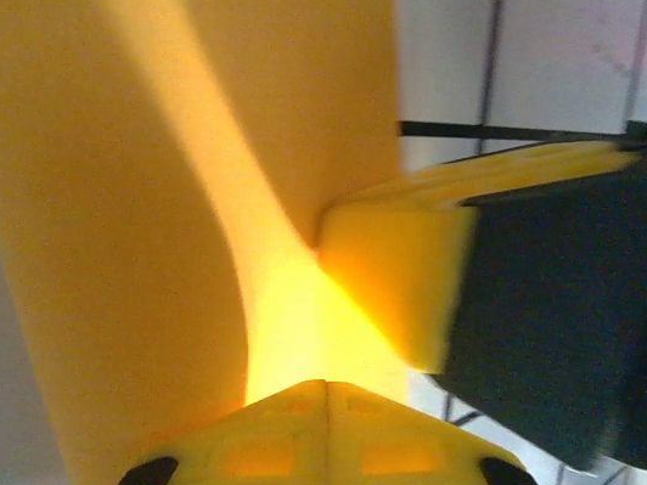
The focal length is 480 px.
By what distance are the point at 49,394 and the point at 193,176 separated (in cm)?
4.7

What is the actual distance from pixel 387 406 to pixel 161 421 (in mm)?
49

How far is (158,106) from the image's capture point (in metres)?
0.084

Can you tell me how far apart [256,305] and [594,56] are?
0.506 ft

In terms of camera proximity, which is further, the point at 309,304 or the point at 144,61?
the point at 309,304

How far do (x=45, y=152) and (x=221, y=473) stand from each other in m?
0.056

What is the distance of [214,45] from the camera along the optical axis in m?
0.088

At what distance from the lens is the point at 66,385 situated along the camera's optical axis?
0.086 m

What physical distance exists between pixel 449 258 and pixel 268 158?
4.3 centimetres

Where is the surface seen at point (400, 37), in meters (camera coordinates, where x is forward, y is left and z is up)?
(0.115, -0.019, 0.050)

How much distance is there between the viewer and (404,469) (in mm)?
73

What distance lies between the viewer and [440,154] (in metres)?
0.134

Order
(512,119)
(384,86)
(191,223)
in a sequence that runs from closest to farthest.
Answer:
(191,223) → (384,86) → (512,119)

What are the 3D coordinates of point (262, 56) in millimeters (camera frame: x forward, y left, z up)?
(94, 12, 37)

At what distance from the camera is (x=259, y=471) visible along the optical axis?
72 mm

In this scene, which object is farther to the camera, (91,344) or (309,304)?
(309,304)

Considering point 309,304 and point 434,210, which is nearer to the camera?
point 434,210

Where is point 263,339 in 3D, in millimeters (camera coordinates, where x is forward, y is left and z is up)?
(111, 14, -22)

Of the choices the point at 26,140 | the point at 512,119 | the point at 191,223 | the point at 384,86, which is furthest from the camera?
the point at 512,119

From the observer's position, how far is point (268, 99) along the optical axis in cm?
9.7

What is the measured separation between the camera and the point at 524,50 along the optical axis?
147mm

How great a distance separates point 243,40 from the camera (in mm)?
91
